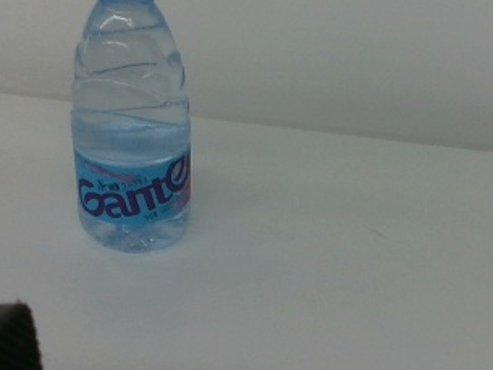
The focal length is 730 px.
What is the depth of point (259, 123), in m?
0.661
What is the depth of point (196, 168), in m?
0.534
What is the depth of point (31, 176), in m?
0.502
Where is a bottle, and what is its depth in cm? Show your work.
Location: (133, 118)
Opposite edges: (73, 103), (188, 103)
Size in pixels = 188 - 73 = 115 px
Physical size ≈ 6.1 cm
Distance = focal length · physical size / size in pixels = 730 · 6.1 / 115 = 38.7 cm
